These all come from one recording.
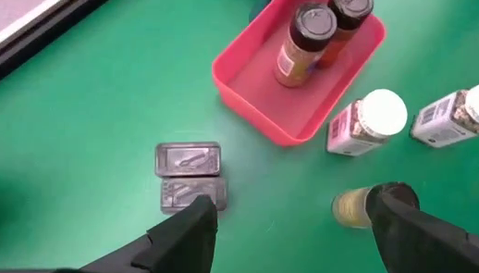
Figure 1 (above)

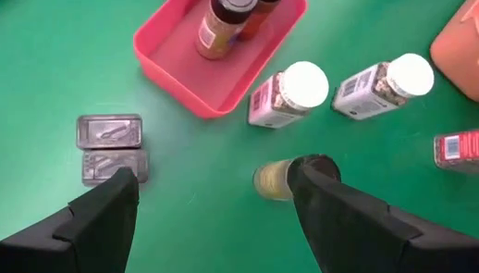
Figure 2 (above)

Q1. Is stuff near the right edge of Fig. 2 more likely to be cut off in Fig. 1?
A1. yes

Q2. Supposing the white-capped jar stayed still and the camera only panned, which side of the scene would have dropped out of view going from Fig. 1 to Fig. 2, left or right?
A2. left

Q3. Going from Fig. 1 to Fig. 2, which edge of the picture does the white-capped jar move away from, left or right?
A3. right

